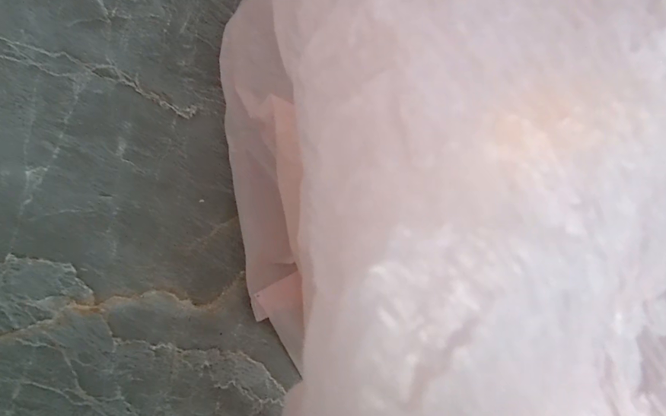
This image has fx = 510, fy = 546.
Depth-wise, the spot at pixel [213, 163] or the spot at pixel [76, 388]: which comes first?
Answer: The spot at pixel [76, 388].
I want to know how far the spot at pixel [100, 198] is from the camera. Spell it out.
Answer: Sixteen centimetres.
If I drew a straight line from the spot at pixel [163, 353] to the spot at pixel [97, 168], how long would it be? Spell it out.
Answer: Six centimetres.
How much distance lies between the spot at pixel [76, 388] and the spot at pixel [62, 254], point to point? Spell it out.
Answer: Four centimetres.
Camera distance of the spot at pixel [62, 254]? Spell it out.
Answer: Fifteen centimetres.
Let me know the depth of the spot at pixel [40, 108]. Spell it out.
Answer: Fifteen centimetres.
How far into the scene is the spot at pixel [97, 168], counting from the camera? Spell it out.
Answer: Sixteen centimetres.
